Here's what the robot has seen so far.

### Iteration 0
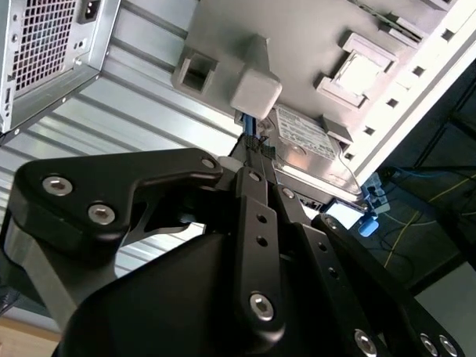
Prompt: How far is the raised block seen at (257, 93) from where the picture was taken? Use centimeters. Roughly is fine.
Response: 20 centimetres from the camera.

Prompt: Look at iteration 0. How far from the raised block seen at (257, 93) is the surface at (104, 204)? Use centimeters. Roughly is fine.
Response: The distance is about 15 centimetres.

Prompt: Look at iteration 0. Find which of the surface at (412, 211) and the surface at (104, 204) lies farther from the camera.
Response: My answer is the surface at (412, 211).


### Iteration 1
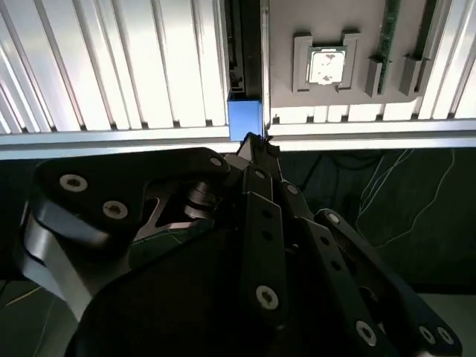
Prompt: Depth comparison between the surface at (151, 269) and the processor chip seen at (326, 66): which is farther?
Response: Farther: the processor chip seen at (326, 66)

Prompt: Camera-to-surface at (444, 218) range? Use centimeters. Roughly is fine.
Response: Roughly 143 centimetres from the viewpoint.


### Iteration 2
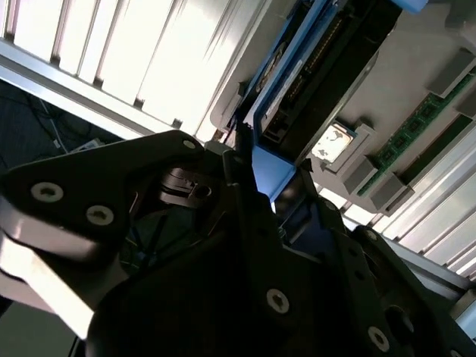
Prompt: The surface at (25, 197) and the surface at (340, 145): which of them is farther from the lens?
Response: Looks like the surface at (340, 145).

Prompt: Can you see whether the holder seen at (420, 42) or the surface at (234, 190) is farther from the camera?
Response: I think the holder seen at (420, 42).

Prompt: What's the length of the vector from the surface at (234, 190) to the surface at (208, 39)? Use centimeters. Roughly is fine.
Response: It's about 20 centimetres.

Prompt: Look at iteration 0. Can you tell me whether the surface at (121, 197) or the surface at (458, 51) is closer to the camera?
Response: The surface at (121, 197) is in front.

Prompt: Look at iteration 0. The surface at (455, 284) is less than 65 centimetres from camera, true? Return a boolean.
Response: false


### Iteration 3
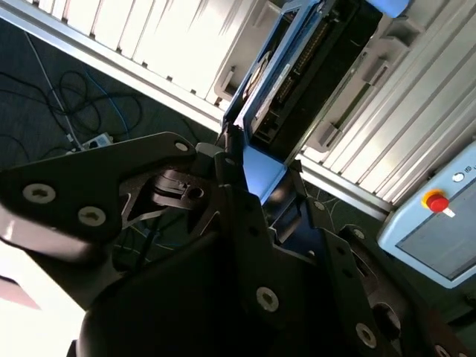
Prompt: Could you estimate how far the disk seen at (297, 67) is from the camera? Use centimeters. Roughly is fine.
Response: About 13 centimetres from the camera.

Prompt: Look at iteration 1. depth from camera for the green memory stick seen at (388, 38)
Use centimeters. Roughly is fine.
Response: About 27 centimetres from the camera.

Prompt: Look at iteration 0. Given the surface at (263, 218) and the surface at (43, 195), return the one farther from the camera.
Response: The surface at (263, 218) is further away.


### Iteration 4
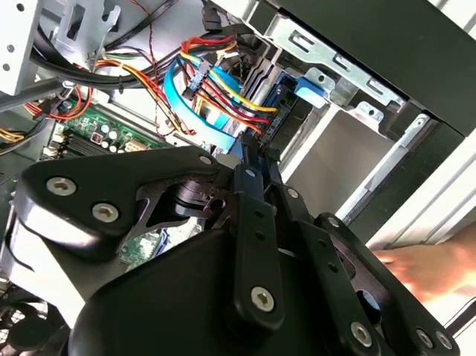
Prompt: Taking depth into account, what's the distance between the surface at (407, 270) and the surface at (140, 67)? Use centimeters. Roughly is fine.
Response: Straight line: 40 centimetres.

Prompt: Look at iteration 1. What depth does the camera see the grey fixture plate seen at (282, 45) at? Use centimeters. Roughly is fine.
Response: It's roughly 29 centimetres from the lens.

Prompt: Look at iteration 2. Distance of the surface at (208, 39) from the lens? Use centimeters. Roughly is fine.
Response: Somewhere near 25 centimetres.

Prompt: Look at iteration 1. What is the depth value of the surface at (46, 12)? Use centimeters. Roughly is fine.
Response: Depth: 29 centimetres.

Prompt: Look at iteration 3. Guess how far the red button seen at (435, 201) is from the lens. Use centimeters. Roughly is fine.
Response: Its depth is about 46 centimetres.

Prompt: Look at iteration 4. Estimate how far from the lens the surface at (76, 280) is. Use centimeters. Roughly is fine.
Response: Maybe 6 centimetres.

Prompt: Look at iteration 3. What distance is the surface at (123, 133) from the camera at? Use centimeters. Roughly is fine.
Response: It's roughly 132 centimetres from the lens.

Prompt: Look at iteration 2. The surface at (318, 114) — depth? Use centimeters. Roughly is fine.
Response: Close to 12 centimetres.

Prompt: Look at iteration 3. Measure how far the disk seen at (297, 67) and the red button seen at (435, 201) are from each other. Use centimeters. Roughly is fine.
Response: About 45 centimetres, straight-line.

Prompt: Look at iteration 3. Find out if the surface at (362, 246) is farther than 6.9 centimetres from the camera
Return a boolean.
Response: true

